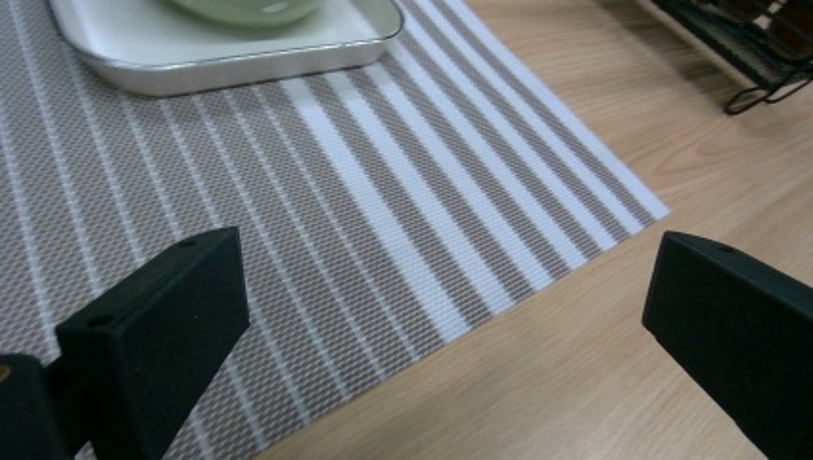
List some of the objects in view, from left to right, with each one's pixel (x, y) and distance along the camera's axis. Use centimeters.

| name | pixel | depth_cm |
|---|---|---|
| white metal tray | [140, 46] | 18.2 |
| gray striped placemat | [388, 209] | 16.8 |
| black wire rack | [750, 46] | 30.1 |

